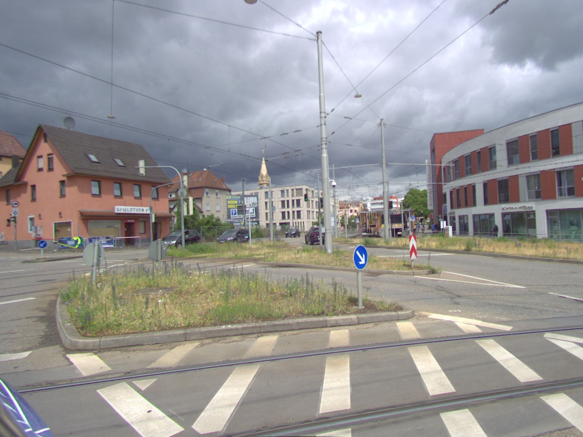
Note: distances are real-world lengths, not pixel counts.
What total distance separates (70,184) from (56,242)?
17.2ft

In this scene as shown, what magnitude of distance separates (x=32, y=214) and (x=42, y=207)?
1645 millimetres

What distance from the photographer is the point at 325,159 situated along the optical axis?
56.9 feet

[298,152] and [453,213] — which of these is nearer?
[298,152]

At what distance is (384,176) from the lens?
3057 centimetres

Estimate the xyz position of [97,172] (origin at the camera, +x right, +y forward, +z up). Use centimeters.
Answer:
(-1744, 3318, 407)

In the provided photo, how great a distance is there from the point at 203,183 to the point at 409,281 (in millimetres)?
73805

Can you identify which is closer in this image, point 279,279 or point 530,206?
point 279,279

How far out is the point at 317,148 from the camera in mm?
17724

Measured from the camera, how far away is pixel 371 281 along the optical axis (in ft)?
33.1

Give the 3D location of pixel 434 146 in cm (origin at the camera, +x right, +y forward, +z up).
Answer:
(2387, 6009, 1172)

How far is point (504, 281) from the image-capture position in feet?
32.5

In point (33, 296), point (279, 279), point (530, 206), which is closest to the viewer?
point (33, 296)

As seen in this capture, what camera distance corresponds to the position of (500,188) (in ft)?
135

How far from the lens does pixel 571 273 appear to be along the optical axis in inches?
448

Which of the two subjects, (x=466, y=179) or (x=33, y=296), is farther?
(x=466, y=179)

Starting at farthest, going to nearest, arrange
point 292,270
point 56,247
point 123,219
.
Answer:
1. point 123,219
2. point 56,247
3. point 292,270

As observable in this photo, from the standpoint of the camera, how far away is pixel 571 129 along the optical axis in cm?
3356

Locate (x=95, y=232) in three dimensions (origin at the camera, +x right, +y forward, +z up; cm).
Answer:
(-1736, 3273, -117)

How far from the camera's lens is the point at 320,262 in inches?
555

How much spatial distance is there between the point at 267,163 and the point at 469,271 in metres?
11.1

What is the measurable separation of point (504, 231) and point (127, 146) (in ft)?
142

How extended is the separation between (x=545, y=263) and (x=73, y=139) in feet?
125
